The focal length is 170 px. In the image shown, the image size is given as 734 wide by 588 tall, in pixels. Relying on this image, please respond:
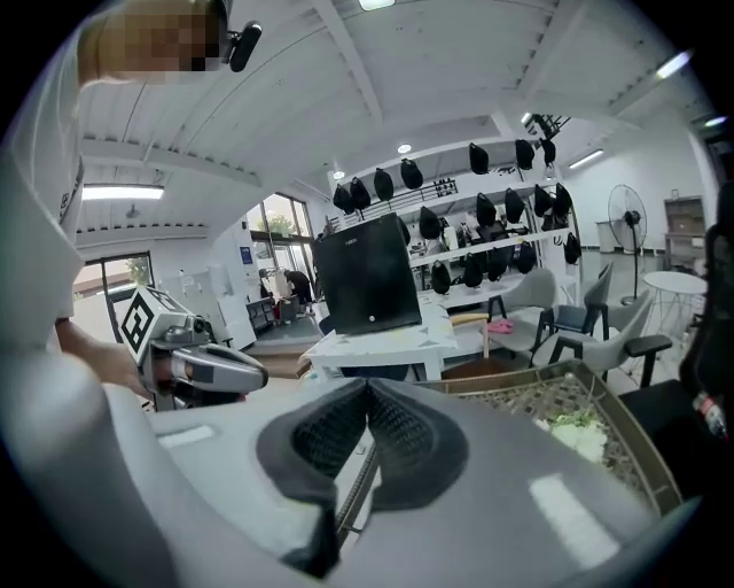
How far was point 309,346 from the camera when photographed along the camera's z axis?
2.492 metres

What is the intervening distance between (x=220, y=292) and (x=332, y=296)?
10.675ft

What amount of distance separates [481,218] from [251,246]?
185.66 inches

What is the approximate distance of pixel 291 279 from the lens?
4650mm

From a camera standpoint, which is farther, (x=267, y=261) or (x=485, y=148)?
(x=267, y=261)

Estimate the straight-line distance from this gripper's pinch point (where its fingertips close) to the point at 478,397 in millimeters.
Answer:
501

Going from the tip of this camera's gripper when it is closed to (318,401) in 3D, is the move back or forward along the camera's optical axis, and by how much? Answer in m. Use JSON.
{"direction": "back", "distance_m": 0.037}

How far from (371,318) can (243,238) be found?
443.8cm

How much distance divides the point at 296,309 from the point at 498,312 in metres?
4.520

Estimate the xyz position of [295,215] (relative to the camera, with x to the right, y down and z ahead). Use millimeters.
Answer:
(-2551, -2687, 5502)

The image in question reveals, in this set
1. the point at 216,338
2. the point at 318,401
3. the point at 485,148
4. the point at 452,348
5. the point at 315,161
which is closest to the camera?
the point at 318,401

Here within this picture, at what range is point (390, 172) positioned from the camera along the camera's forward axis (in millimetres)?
1402

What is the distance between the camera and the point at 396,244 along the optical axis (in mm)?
680

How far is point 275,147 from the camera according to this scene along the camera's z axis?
170.8cm

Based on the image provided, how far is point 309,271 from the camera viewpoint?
229.18 inches

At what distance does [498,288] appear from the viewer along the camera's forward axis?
52.09 inches

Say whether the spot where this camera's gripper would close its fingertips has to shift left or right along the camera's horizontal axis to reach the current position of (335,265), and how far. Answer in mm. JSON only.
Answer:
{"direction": "left", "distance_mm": 139}

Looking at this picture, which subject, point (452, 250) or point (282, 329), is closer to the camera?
point (452, 250)

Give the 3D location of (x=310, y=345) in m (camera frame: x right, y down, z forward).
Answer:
(-0.897, 0.819, 2.537)

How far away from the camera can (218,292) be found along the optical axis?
2645 millimetres

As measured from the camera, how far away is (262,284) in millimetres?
3958

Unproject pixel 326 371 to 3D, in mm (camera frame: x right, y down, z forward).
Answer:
(-196, 371, 756)

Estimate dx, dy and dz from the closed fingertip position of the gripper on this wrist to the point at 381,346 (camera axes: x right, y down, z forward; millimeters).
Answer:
(57, 156, 544)

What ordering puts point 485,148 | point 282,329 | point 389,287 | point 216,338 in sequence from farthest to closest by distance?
point 282,329, point 216,338, point 485,148, point 389,287

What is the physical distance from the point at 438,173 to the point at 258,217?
487.8 cm

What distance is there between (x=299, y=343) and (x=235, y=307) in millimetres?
1533
